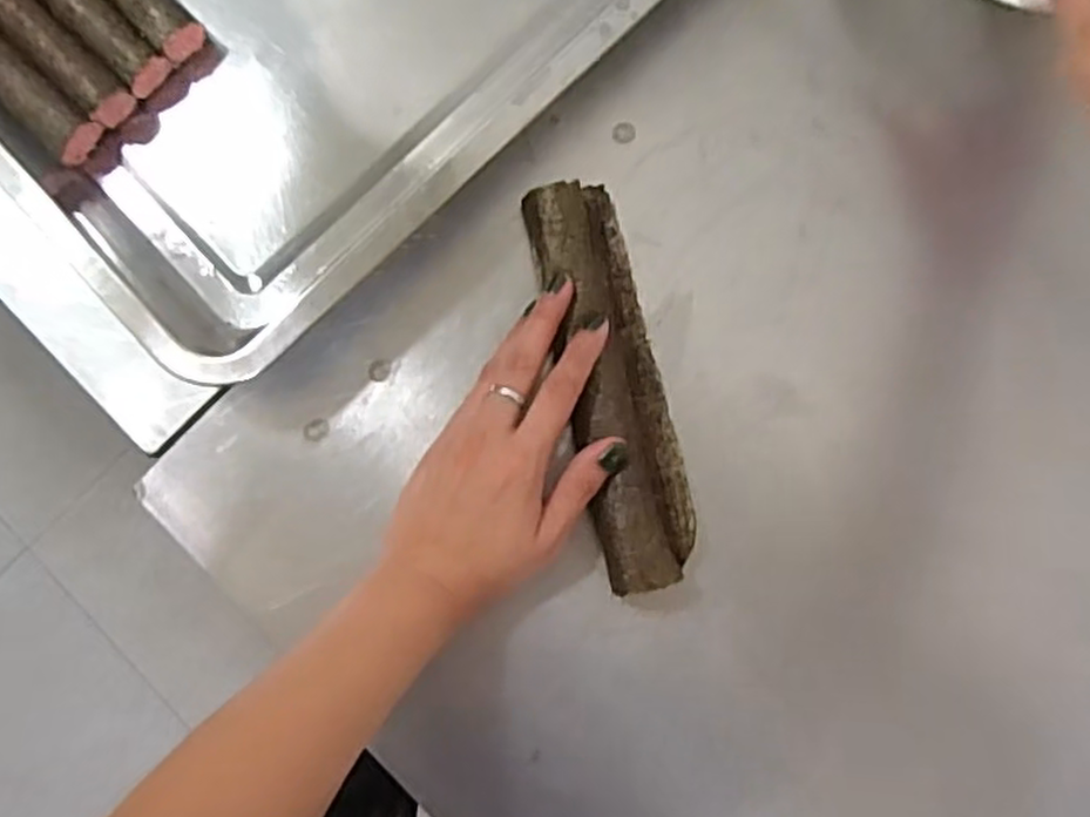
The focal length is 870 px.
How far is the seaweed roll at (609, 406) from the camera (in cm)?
43.8
